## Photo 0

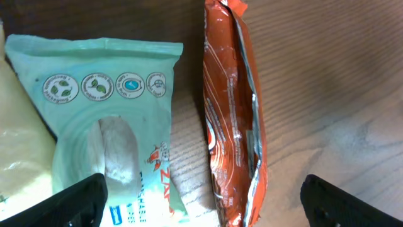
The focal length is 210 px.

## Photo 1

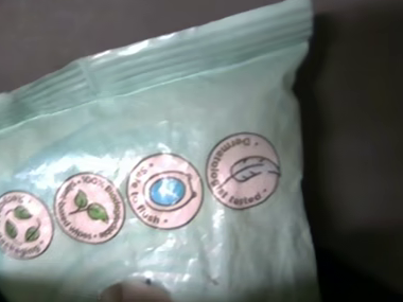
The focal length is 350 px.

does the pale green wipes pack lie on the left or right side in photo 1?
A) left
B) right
A
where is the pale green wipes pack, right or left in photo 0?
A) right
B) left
B
